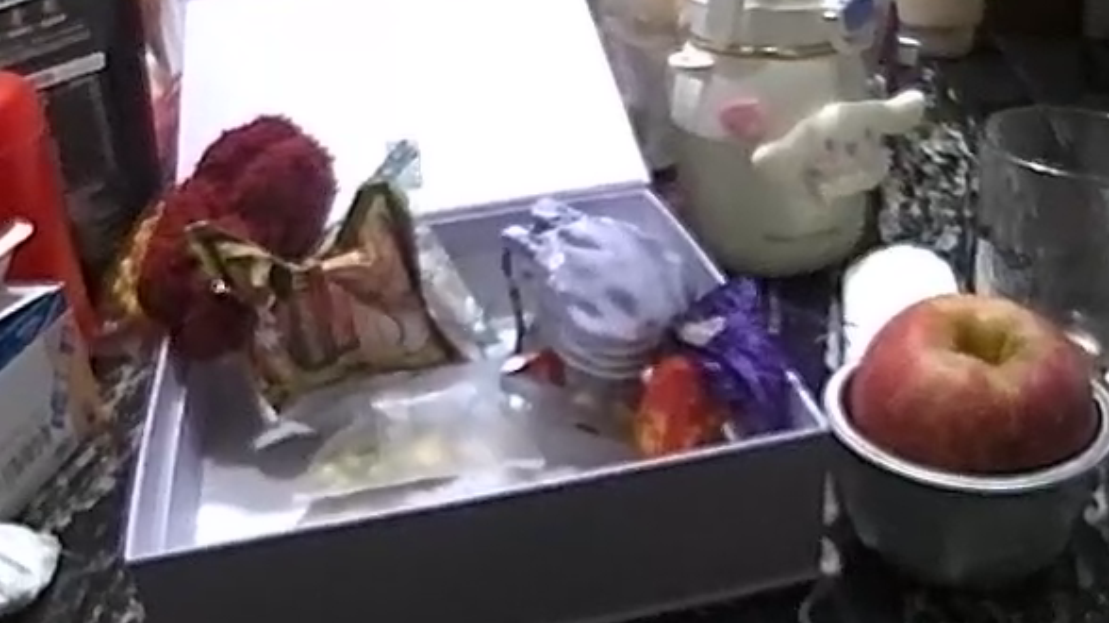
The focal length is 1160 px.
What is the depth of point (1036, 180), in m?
0.413
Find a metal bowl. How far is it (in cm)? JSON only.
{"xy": [947, 531], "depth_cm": 35.2}
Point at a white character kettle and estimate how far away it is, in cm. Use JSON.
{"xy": [779, 121], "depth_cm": 51.8}
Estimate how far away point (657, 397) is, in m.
0.411
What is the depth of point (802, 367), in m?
0.509
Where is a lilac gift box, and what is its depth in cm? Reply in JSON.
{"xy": [381, 2], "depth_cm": 60.0}
